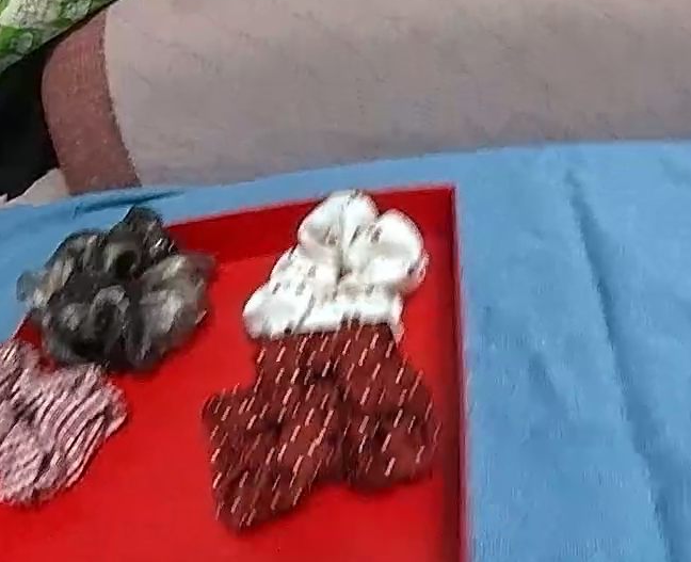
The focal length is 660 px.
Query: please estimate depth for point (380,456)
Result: That's 21.8 cm.
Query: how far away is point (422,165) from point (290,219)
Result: Estimated: 14.6 cm.
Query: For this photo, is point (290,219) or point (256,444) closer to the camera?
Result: Point (256,444), by the look of it.
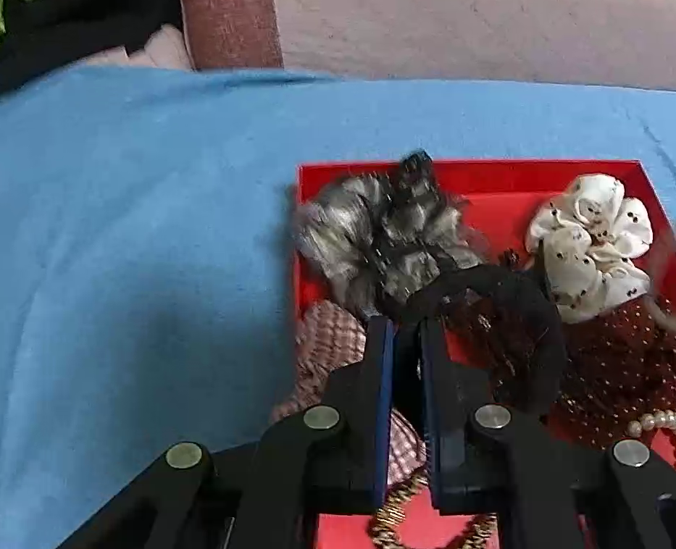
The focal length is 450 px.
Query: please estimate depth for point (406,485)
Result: That's 19.3 cm.
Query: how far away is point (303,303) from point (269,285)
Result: Estimated: 4.4 cm.
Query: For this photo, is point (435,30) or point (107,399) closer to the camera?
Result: Point (107,399), by the look of it.
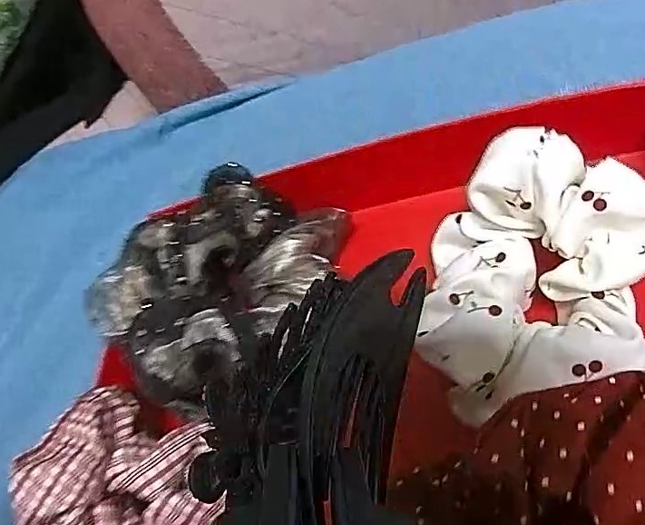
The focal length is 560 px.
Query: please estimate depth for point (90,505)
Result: That's 16.6 cm.
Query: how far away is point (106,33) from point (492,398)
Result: Estimated: 40.0 cm.
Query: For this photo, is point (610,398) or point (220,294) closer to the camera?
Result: Point (610,398), by the look of it.
